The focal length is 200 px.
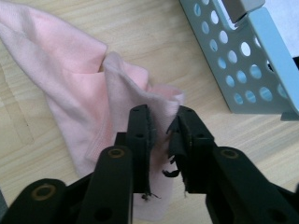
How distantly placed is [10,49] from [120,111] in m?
0.076

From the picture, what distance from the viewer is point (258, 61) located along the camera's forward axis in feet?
0.390

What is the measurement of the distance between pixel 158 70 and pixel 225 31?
0.060 meters

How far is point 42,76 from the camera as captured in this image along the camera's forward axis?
133 mm

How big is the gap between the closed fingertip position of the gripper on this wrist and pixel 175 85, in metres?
0.070

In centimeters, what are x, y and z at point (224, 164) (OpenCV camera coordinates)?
(2.5, 1.7, 6.7)

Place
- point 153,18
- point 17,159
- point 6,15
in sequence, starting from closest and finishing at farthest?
1. point 6,15
2. point 17,159
3. point 153,18

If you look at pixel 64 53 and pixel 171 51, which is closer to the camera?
pixel 64 53

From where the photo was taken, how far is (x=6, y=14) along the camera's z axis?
12.6 cm

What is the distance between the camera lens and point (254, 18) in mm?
96

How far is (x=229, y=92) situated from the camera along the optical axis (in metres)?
0.166

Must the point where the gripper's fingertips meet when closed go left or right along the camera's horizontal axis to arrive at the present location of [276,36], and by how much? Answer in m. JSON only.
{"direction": "right", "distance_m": 0.054}

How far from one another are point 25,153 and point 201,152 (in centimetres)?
14.0

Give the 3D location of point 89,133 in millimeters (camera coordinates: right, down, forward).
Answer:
(-45, 16, 149)

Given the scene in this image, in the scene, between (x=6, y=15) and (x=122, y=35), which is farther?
(x=122, y=35)

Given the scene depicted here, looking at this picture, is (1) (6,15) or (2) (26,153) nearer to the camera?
(1) (6,15)

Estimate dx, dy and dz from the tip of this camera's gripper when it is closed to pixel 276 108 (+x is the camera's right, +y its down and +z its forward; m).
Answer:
(0.070, -0.009, 0.010)

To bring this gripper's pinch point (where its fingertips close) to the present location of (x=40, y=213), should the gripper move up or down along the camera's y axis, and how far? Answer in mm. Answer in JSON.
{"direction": "down", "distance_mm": 18}

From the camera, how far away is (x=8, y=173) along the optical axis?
15.2 cm

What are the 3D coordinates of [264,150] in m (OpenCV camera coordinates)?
(0.102, 0.035, 0.184)

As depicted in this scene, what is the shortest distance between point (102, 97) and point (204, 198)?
120 mm

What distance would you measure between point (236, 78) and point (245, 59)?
0.065ft

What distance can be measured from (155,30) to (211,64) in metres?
0.056

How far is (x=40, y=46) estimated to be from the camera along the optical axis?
0.462 ft

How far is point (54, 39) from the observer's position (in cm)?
14.4

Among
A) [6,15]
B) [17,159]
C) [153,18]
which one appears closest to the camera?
[6,15]

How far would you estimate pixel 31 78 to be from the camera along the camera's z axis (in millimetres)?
134
